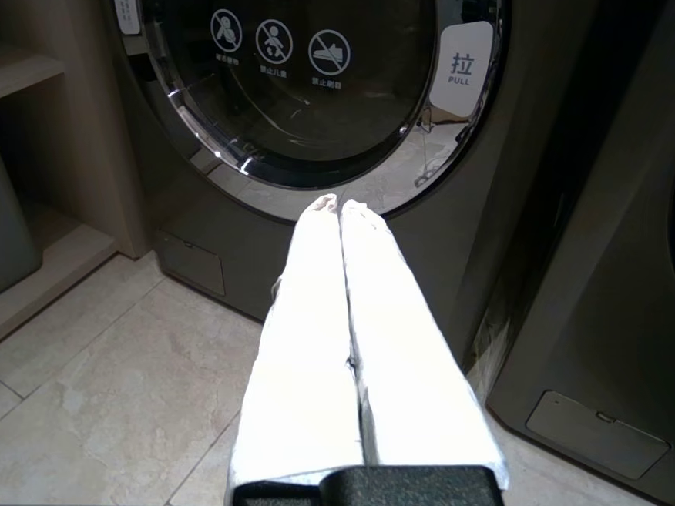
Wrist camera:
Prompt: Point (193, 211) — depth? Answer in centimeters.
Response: Approximately 89.2 centimeters.

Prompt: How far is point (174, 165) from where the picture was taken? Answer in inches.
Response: The depth is 33.0 inches.

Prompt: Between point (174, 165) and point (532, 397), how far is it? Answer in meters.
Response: ~0.680 meters

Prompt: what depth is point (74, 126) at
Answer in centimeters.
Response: I'd estimate 93.5 centimeters.

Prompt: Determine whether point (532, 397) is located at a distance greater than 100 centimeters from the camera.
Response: Nope

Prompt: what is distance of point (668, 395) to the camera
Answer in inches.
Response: 26.3 inches from the camera.

